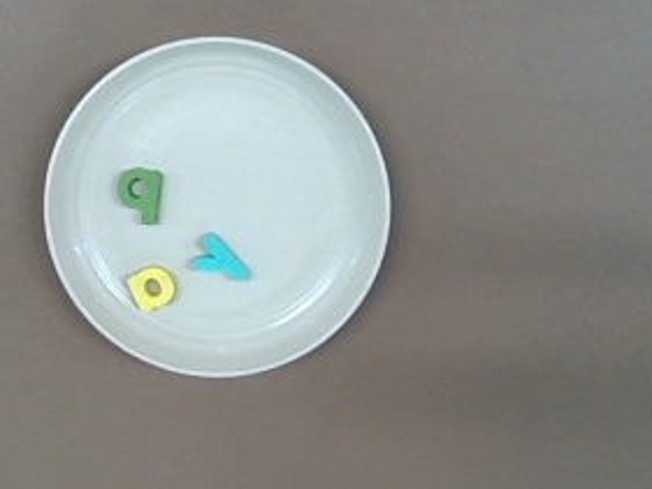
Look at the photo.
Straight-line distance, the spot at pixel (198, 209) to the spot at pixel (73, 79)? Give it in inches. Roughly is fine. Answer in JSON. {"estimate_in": 4}
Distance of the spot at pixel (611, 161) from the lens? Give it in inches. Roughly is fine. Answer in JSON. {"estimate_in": 22}
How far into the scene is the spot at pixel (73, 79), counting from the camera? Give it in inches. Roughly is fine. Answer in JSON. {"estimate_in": 20}
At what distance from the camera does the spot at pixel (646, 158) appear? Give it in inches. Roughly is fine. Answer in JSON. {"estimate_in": 22}
